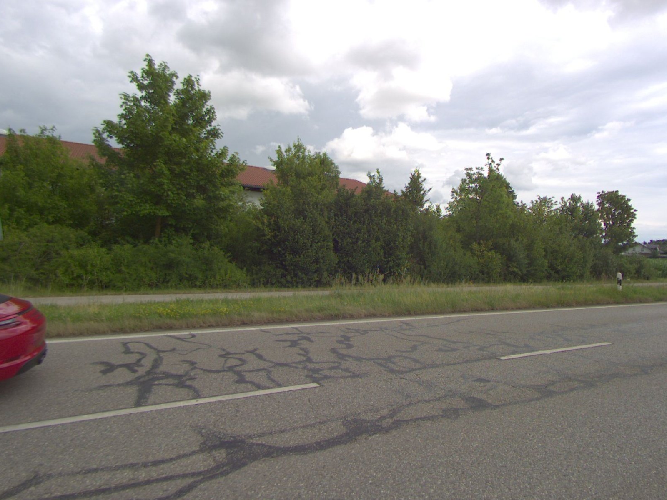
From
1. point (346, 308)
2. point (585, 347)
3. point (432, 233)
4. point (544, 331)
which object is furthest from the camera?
point (432, 233)

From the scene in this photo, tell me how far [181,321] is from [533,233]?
2207 centimetres

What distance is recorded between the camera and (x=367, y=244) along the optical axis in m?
18.7

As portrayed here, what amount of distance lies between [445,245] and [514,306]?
995 centimetres

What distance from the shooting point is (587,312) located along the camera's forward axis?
11.0 metres

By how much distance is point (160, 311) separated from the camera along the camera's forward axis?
781 cm

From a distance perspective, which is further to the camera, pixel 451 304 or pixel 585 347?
pixel 451 304

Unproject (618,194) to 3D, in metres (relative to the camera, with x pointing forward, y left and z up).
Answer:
(31.81, -22.40, 4.15)

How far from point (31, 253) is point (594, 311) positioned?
16.8 m

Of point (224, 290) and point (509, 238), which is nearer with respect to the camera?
point (224, 290)

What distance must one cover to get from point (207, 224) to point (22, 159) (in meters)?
6.93

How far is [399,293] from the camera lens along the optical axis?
10998 millimetres

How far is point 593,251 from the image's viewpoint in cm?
2850

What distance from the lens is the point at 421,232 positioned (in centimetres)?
2108

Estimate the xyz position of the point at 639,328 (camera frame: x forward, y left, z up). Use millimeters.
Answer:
(8561, -6485, -1609)

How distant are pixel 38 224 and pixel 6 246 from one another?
6.95ft

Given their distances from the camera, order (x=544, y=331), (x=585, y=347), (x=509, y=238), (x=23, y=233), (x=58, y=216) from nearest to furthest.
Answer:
(x=585, y=347), (x=544, y=331), (x=23, y=233), (x=58, y=216), (x=509, y=238)

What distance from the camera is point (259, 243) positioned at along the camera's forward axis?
1721 centimetres

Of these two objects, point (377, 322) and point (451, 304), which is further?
point (451, 304)

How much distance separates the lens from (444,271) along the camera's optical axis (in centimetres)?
2099

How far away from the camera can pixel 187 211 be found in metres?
16.1

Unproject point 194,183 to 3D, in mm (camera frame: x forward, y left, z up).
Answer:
(16123, 5424, 2505)

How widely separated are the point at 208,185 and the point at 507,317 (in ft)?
39.1
